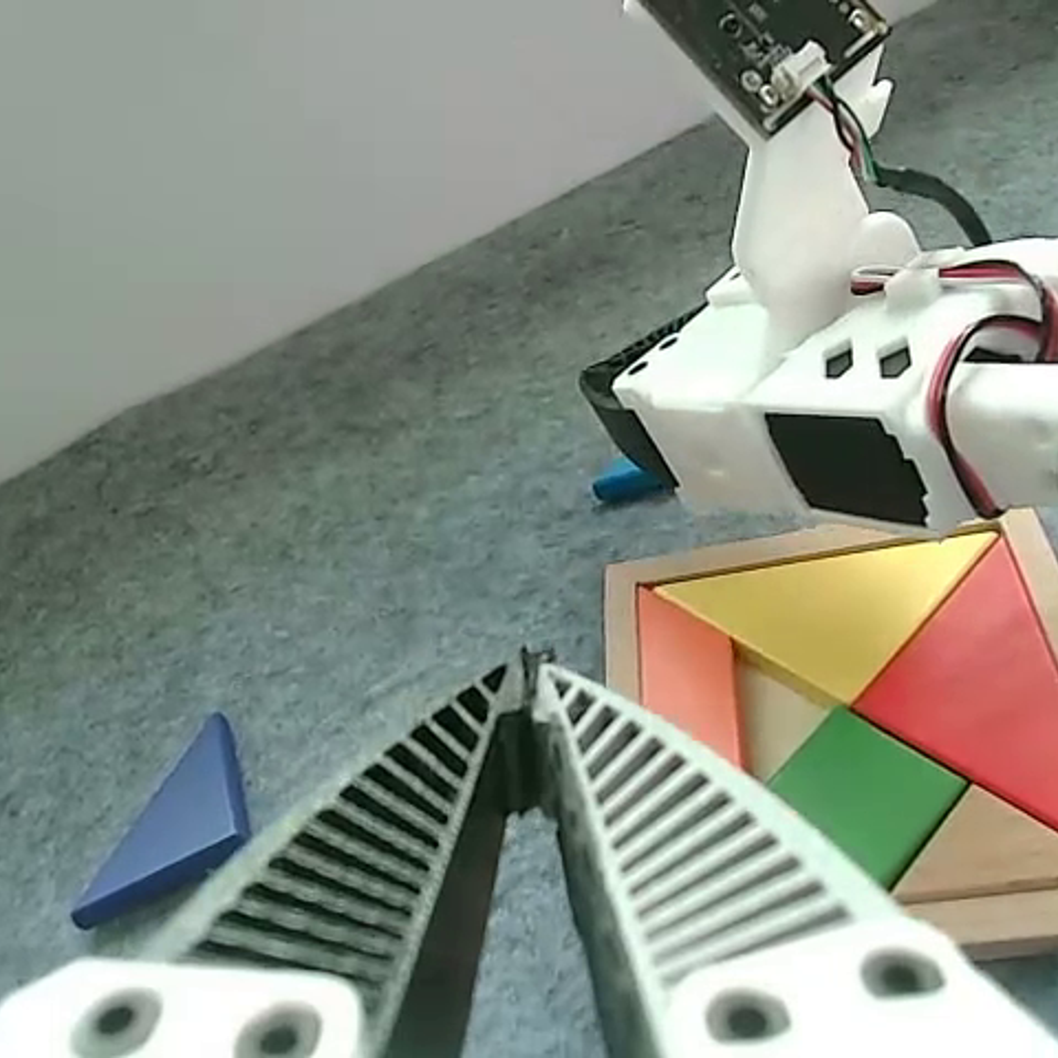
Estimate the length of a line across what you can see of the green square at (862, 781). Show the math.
Real size ≈ 3.5 cm
Opposite edges: (808, 736), (930, 838)
Size in pixels = √((930 - 808)² + (838 - 736)²) = 159 px
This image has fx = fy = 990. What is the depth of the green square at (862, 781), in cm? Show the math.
Depth = focal length × real size / size in pixels = 990 × 3.5 / 159 = 21.8 cm
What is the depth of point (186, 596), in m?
0.35
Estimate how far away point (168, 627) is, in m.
0.34
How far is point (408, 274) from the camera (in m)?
0.48
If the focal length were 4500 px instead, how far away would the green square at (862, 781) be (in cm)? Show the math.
Depth = focal length × real size / size in pixels = 4500 × 3.5 / 159 = 99.1 cm
